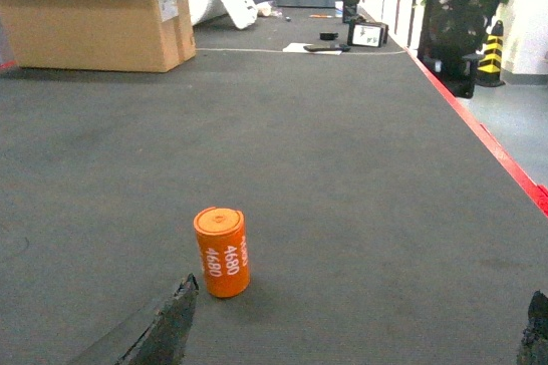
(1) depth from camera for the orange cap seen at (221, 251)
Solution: Approximately 37.3 cm
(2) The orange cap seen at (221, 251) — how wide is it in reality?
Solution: Approximately 4.4 cm
